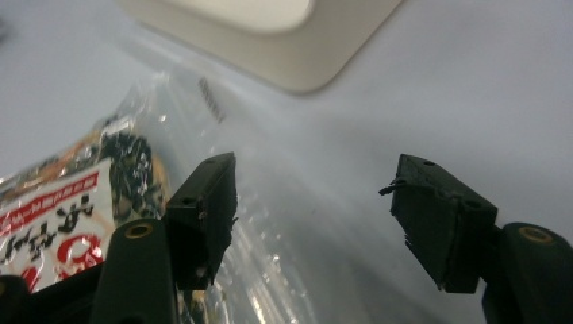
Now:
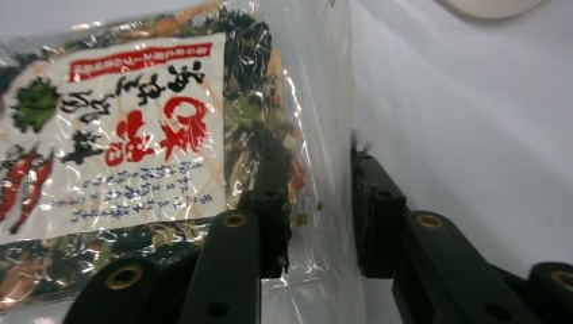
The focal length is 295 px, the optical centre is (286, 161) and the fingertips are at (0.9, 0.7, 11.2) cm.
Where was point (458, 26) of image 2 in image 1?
[288, 101]
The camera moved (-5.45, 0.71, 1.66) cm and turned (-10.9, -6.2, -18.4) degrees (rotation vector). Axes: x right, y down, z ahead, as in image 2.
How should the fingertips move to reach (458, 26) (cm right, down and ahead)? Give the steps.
In image 1: (288, 101)
Lens distortion: small
With the camera's turn undone = (288, 101) rotated by (10.9, 6.2, 18.4) degrees = (350, 49)
Shift in x = 350 - 458 = -108 px
Pixels from centre = 350 - 286 = 64 px
Depth = (focal length * move right - pixels from centre * move ahead) / shift = (295 * (-5.45) - 64 * 1.66) / (-108) = (-1607.75 - 106.24) / (-108) = -1713.99 / (-108) = 15.9 cm
Right of the camera ≈ 9.4 cm
Down from the camera ≈ -7.4 cm
From the fingertips = (right, down, depth) - fingertips = (9.4, -7.4, 15.9) - (0.9, 0.7, 11.2) = (8.5, -8.1, 4.7) cm
Is that point where the fingertips would close? no
